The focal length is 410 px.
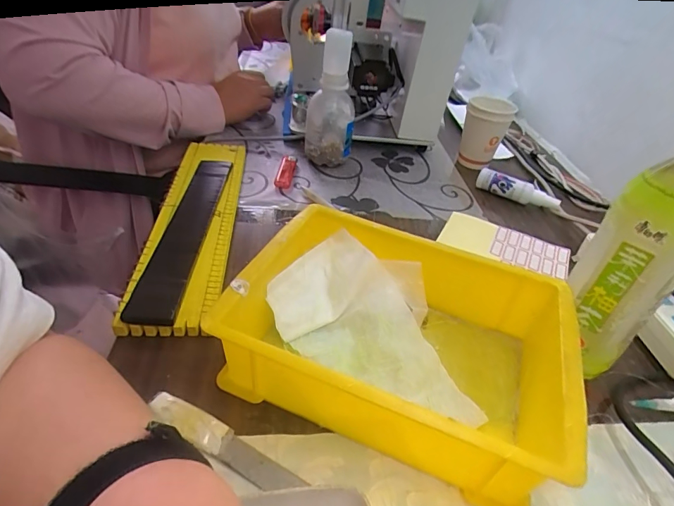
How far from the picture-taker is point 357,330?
1.132ft

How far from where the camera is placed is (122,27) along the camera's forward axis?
1.821 feet

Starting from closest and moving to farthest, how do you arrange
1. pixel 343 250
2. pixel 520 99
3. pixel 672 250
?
1. pixel 672 250
2. pixel 343 250
3. pixel 520 99

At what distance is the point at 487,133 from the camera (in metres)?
0.62

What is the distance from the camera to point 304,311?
1.164 ft

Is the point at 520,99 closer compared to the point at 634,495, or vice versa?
the point at 634,495

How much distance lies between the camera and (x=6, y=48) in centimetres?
42.8

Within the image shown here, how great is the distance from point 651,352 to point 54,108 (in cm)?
67.1

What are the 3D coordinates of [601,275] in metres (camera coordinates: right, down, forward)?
(0.196, 0.016, 0.304)

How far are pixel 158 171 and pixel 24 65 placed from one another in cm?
23.0

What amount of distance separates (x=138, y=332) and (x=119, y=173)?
0.37 meters

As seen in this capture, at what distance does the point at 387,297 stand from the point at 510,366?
11.9cm

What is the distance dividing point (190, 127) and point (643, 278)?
57.9 cm

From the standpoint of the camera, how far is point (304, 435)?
0.963 ft

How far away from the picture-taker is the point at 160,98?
56.1 centimetres

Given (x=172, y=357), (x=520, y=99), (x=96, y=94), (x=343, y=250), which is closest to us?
(x=172, y=357)

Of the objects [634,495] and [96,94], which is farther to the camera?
[96,94]

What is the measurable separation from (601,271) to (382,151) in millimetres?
425

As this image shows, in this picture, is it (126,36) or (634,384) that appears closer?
(634,384)

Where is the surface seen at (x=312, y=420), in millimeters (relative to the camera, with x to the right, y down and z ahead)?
(-18, 122, 300)

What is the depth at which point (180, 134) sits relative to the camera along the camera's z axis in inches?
24.34

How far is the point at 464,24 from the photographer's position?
579mm

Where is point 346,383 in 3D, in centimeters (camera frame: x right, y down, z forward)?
(0.6, 7.8, 24.5)
